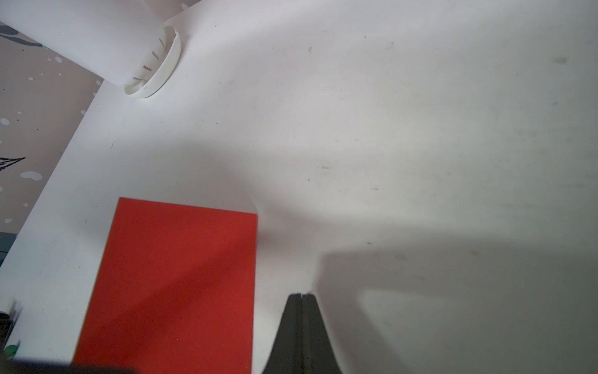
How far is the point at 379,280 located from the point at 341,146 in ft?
0.241

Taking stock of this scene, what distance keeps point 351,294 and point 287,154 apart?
9.1cm

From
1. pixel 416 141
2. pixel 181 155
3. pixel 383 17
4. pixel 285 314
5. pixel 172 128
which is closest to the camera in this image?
pixel 285 314

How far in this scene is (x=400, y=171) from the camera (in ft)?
0.364

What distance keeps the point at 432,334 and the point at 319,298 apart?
51mm

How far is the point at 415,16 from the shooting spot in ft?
0.460

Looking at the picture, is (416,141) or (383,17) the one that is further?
(383,17)

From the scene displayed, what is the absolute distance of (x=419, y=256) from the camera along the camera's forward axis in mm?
96

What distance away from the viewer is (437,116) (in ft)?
0.367

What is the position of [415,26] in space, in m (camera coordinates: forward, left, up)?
(0.137, -0.076, 0.097)

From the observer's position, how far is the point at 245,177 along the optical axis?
0.162m

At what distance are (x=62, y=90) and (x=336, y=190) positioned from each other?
2.308 feet

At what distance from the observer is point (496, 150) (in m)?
0.095

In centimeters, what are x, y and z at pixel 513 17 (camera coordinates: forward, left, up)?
(11.1, -11.4, 8.3)

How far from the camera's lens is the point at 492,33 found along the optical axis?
11.4cm

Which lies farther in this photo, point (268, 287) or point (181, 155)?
point (181, 155)

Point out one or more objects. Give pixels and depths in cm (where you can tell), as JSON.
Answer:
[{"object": "white cup", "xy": [97, 42], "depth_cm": 24.2}, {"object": "paper", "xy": [175, 284]}]

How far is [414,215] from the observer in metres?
0.102
